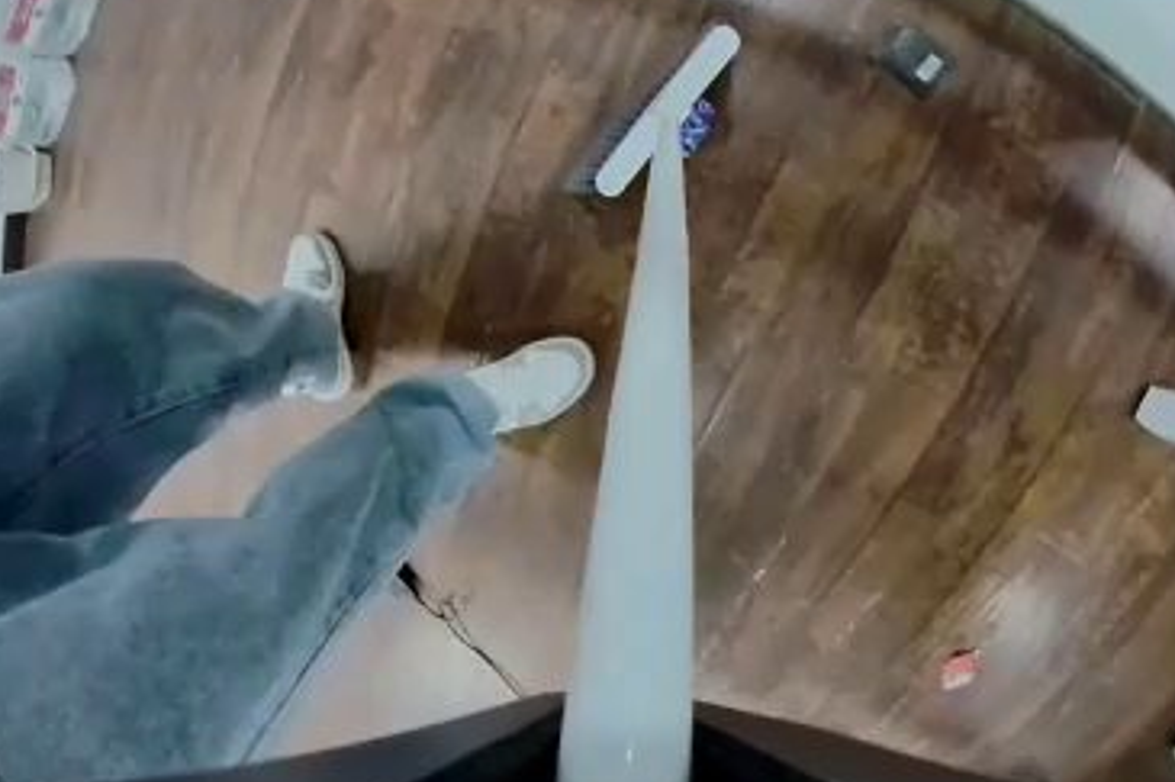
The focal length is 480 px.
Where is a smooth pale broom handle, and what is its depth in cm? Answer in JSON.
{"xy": [626, 761], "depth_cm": 7.9}
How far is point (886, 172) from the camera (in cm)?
49.8
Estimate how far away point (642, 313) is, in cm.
14.1
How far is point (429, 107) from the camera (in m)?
0.572
